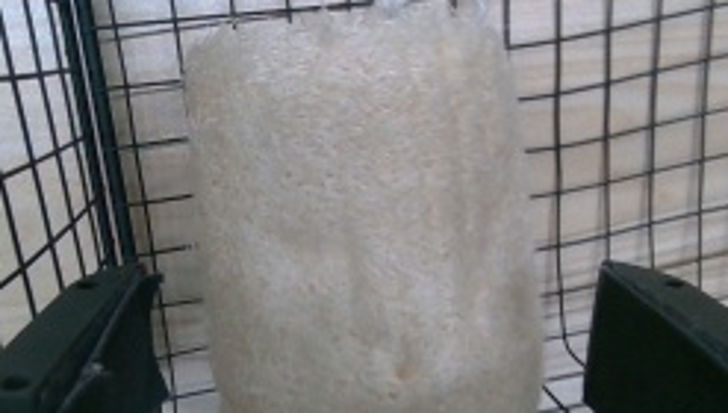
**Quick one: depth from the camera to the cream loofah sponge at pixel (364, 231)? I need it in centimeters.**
Approx. 10 centimeters

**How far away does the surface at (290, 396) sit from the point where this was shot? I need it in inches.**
Approx. 4 inches

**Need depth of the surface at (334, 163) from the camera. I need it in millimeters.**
Approx. 96 millimeters

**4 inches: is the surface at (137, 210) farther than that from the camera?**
Yes

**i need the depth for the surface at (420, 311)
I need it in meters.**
Approx. 0.10 meters

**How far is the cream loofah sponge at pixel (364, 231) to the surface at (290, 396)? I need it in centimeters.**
Approx. 3 centimeters

